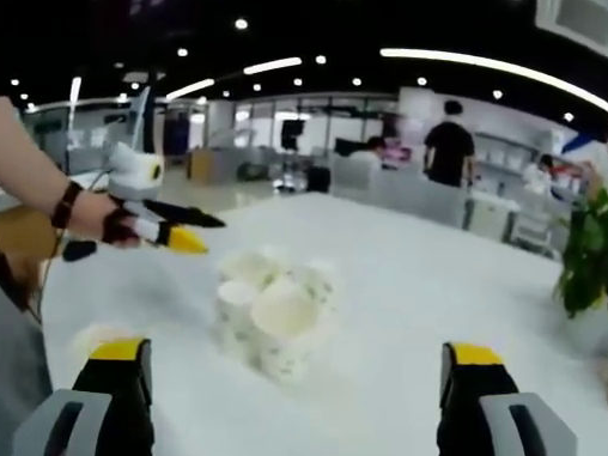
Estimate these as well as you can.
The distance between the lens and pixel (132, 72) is 3.56 m.
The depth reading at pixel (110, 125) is 4.27 m.
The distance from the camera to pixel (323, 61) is 3.56 m.
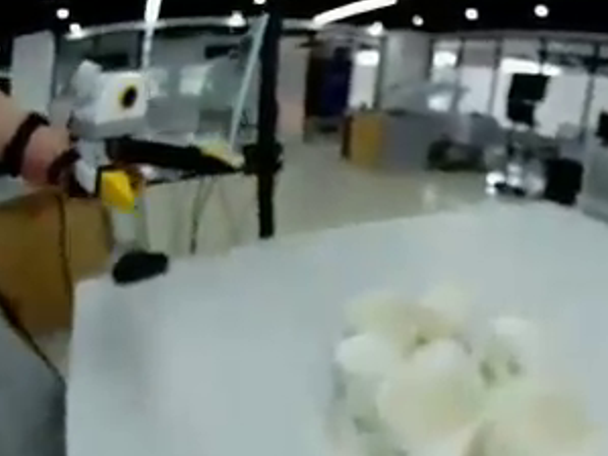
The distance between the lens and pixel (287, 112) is 6.43 m.
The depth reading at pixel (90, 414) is 0.36 m.
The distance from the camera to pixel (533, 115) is 4.31 m.
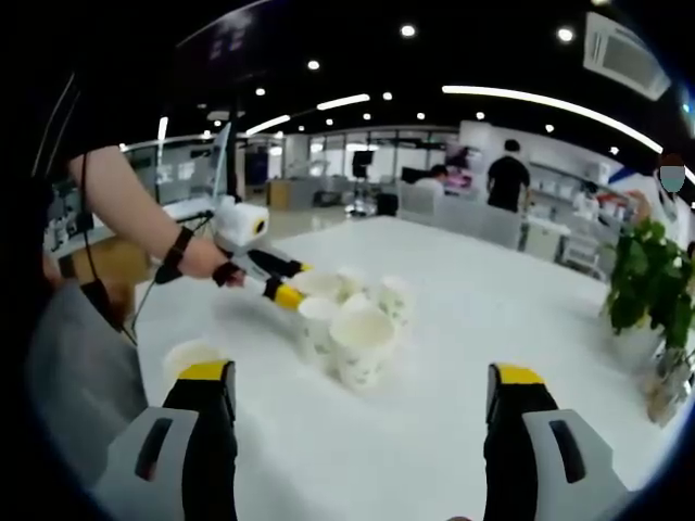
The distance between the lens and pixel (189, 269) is 0.28 m.
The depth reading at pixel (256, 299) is 0.42 m.
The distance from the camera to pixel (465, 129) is 4.06 m.
